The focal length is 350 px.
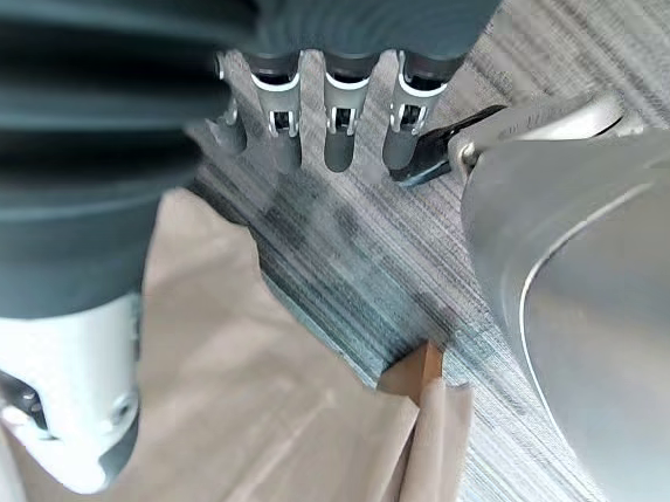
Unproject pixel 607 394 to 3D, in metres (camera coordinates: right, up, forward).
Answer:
(0.088, -0.047, 0.118)

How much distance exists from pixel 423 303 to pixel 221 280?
0.394 meters

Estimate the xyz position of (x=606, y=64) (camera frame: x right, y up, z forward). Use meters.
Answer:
(0.366, 0.251, 0.494)

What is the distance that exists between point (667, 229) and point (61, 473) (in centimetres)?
17.6

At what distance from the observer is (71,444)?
0.221 ft

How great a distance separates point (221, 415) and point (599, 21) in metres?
0.661

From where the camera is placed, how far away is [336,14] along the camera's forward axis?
0.063 meters

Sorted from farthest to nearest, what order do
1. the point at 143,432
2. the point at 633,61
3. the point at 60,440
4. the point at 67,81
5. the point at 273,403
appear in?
the point at 633,61 > the point at 273,403 > the point at 143,432 > the point at 60,440 > the point at 67,81

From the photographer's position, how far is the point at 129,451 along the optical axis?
81 mm

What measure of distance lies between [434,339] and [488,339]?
0.305 ft

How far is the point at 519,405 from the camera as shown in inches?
27.06

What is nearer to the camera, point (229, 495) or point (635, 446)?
point (635, 446)

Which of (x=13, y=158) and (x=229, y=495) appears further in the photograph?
(x=229, y=495)

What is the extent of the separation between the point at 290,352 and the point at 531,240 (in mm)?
303

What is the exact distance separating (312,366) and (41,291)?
38.0 cm

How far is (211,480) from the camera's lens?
275 millimetres

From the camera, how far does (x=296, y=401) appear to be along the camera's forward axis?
366 mm

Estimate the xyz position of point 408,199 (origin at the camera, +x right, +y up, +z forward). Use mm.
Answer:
(125, 88, 611)

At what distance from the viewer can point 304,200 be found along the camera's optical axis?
655 millimetres

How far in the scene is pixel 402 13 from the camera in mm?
66

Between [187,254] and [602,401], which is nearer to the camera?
[602,401]

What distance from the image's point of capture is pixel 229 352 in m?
0.360

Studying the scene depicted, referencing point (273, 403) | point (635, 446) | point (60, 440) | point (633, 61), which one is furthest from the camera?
point (633, 61)
